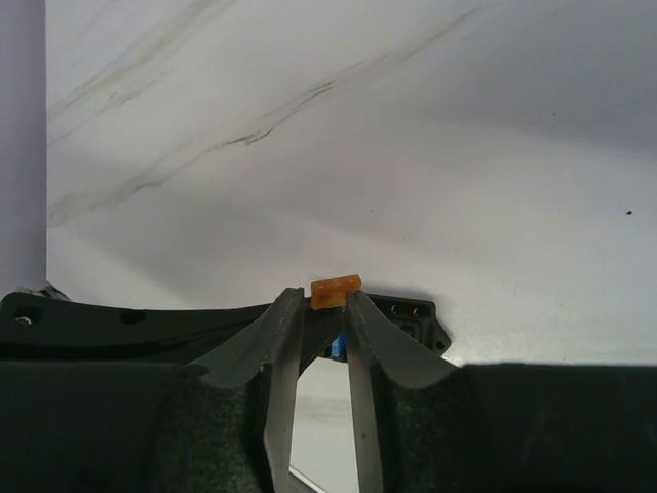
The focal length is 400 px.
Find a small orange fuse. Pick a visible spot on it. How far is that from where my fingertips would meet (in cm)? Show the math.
Where the fingertips would meet: at (316, 298), depth ≈ 14.9 cm
Small orange fuse: at (330, 293), depth ≈ 15.0 cm
Ahead = object depth − fingertip depth = 15.0 − 14.9 = 0.1 cm
Right of the fingertips ≈ 0.5 cm
Down from the fingertips ≈ -0.2 cm
Distance = √(ahead² + right² + down²) = √(0.1² + 0.5² + (-0.2)²) = 0.5 cm
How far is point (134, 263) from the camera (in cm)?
46.5
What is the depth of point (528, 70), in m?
0.219
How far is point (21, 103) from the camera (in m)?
0.542
